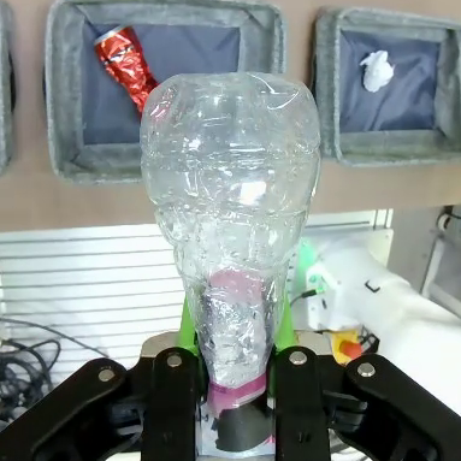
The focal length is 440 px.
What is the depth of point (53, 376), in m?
0.81
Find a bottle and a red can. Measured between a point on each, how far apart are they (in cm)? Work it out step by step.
Bottle: pixel (229, 141), depth ≈ 10.6 cm
Red can: pixel (119, 51), depth ≈ 49.2 cm
Offset in the image plane ≈ 19.4 cm
Depth offset = 49.2 - 10.6 = 38.6 cm
Total distance = sqrt(offset in the image plane^2 + depth offset^2) = sqrt(19.4^2 + 38.6^2) = 43.2 cm
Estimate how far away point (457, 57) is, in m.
0.61
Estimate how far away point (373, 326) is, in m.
0.71
